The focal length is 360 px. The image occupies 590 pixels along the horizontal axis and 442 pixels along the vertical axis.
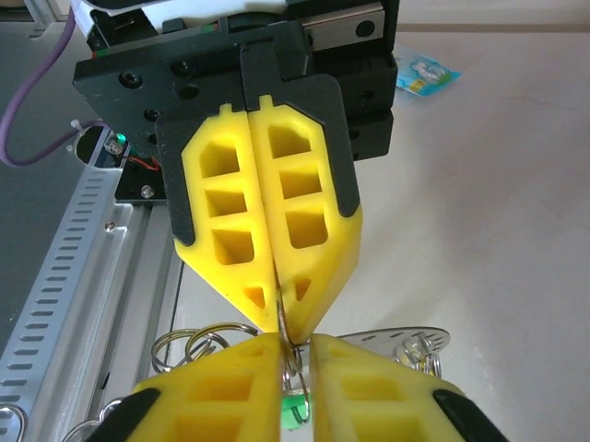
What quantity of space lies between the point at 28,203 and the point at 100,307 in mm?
158

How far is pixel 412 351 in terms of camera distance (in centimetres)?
27.9

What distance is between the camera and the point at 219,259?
0.10 meters

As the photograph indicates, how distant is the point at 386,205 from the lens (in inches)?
14.90

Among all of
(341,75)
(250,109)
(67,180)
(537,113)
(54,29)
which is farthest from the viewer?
(54,29)

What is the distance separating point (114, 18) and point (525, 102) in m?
0.50

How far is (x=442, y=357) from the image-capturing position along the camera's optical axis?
287mm

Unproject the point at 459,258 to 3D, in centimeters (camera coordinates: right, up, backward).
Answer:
(15.7, -3.5, -34.2)

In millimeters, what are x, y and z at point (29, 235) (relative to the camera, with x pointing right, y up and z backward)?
(-258, -14, -352)

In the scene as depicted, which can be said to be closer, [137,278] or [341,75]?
[341,75]

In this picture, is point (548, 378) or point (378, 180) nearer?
point (548, 378)

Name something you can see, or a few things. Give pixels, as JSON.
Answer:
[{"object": "green key", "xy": [292, 412]}]

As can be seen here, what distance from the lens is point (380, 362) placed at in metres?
0.07

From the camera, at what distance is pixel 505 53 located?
558 millimetres

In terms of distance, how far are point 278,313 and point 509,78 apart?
579mm

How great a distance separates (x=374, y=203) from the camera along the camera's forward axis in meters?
0.38

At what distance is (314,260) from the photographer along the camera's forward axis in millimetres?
93

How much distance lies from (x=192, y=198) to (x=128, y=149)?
0.36 meters
